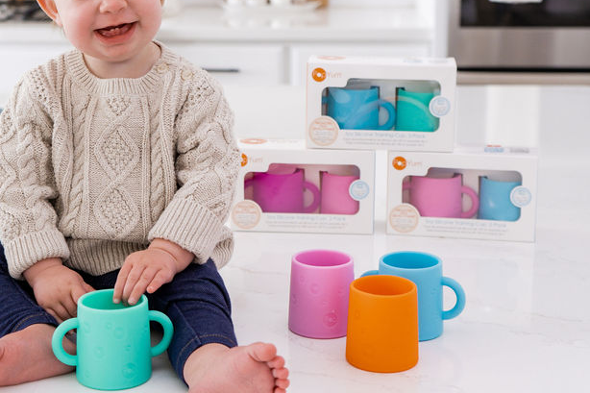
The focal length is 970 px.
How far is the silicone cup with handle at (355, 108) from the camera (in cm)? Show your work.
Opposite edges: (326, 108), (395, 108)
True size ~ 9.8 cm
Size in the image = 395 - 326 = 69 px
Distance from the camera = focal length * true size / size in the image = 970 * 9.8 / 69 = 137.8 cm
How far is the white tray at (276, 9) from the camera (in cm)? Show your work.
Opposite edges: (223, 11), (317, 8)
True size ~ 31.7 cm
Size in the image = sqrt((317 - 223)**2 + (11 - 8)**2) = 94 px
Distance from the camera = focal length * true size / size in the image = 970 * 31.7 / 94 = 327.1 cm
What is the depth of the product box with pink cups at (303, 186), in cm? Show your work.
Opposite edges: (242, 186), (374, 188)
True size ~ 18.7 cm
Size in the image = sqrt((374 - 242)**2 + (188 - 186)**2) = 132 px
Distance from the camera = focal length * true size / size in the image = 970 * 18.7 / 132 = 137.4 cm
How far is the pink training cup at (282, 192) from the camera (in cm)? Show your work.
Opposite edges: (245, 187), (318, 188)
True size ~ 10.4 cm
Size in the image = sqrt((318 - 245)**2 + (188 - 187)**2) = 73 px
Distance from the camera = focal length * true size / size in the image = 970 * 10.4 / 73 = 138.2 cm
